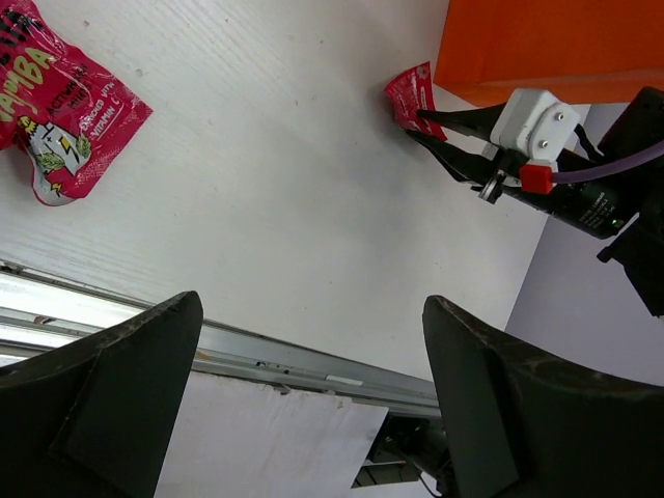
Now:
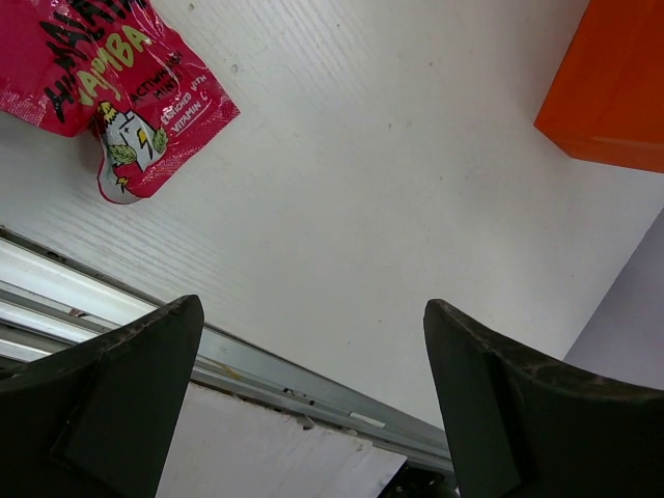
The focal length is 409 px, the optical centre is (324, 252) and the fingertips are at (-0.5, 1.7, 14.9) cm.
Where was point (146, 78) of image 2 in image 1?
[58, 92]
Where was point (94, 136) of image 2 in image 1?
[21, 149]
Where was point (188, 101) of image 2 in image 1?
[101, 107]
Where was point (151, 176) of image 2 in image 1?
[83, 179]
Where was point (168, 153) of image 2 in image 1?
[94, 156]
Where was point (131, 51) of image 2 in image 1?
[38, 70]
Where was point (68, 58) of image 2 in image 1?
out of view
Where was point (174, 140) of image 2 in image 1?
[97, 144]
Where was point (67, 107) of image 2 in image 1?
out of view
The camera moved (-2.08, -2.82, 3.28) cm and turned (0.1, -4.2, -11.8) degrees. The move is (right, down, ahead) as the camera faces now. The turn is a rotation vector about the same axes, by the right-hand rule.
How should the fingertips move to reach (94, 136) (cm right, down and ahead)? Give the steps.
Same point in image 1: (21, 149)
Lens distortion: small
Corrected for the turn = (21, 149) rotated by (-0.1, 4.2, 11.8) degrees = (91, 101)
Disparity in y = 101 - 136 = -35 px
Pixels from centre = 101 - 252 = -151 px
Depth = (focal length * move down - pixels from centre * move ahead) / disparity = (409 * (-2.82) - (-151) * 3.28) / (-35) = (-1153.38 - (-495.28)) / (-35) = -658.1 / (-35) = 18.8 cm
Right of the camera = (x - centre x) * depth / focal length = (94 - 324) * 18.8 / 409 = -10.6 cm
Down from the camera = (y - centre y) * depth / focal length = (136 - 252) * 18.8 / 409 = -5.3 cm
Offset = (right, down, depth) - fingertips = (-10.6, -5.3, 18.8) - (-0.5, 1.7, 14.9) = (-10.1, -7.0, 3.9) cm
Would the fingertips close on that exact spot? no
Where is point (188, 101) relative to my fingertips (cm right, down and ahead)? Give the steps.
Same point in image 1: (101, 107)
Lens distortion: small, but the parallax is too slight for a reliable depth
Depth ≈ 20.2 cm
Right of the camera ≈ -6.8 cm
Down from the camera ≈ -7.6 cm
Offset = (right, down, depth) - fingertips = (-6.8, -7.6, 20.2) - (-0.5, 1.7, 14.9) = (-6.3, -9.3, 5.3) cm
Would the fingertips close on that exact spot? no
